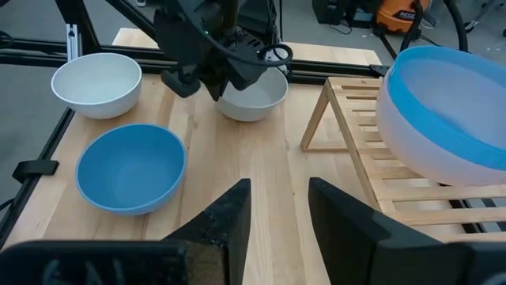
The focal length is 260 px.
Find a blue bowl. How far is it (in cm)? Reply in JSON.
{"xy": [132, 161], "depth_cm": 42.6}
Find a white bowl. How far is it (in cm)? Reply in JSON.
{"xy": [96, 82], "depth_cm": 51.3}
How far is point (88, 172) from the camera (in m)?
0.369
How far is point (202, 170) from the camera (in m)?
0.454
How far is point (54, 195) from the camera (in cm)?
39.8
